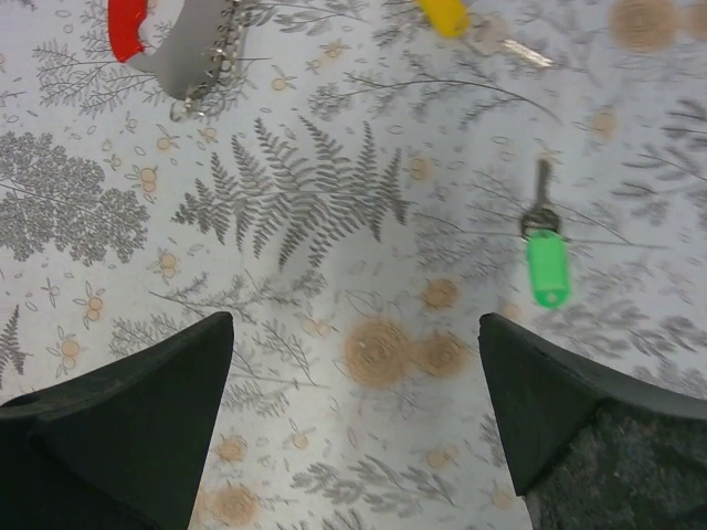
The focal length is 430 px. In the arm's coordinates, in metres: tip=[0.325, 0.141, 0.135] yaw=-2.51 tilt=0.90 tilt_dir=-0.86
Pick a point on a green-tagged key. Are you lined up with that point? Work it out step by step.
Green-tagged key: at (548, 265)
Going straight down, the gripper lands at: (377, 302)
Error right in the picture ≈ 0.106 m
Error up in the picture ≈ 0.023 m
Picture right, in the arm's axes = (cos(yaw), sin(yaw)) = (cos(-2.51), sin(-2.51)) = (-0.807, -0.590)
Picture up, in the arm's axes = (-sin(yaw), cos(yaw)) = (0.590, -0.807)
Move = error right · picture right + error up · picture up = 0.106 · (-0.807, -0.590) + 0.023 · (0.590, -0.807) = (-0.072, -0.081) m
Target = tip + move = (0.325, 0.141) + (-0.072, -0.081) = (0.253, 0.060) m
Length of the move = √((-0.072)² + (-0.081)²) = 0.108 m
Lined up (within 0.02 m)? 0.108 ≥ 0.02, so no
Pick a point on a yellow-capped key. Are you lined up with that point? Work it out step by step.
Yellow-capped key: at (447, 16)
Going straight down, the gripper lands at: (377, 302)
Error right in the picture ≈ 0.046 m
Error up in the picture ≈ 0.180 m
Picture right, in the arm's axes = (cos(yaw), sin(yaw)) = (cos(-2.51), sin(-2.51)) = (-0.807, -0.590)
Picture up, in the arm's axes = (-sin(yaw), cos(yaw)) = (0.590, -0.807)
Move = error right · picture right + error up · picture up = 0.046 · (-0.807, -0.590) + 0.180 · (0.590, -0.807) = (0.069, -0.172) m
Target = tip + move = (0.325, 0.141) + (0.069, -0.172) = (0.394, -0.031) m
Length of the move = √(0.069² + (-0.172)²) = 0.185 m
Lined up (within 0.02 m)? 0.185 ≥ 0.02, so no
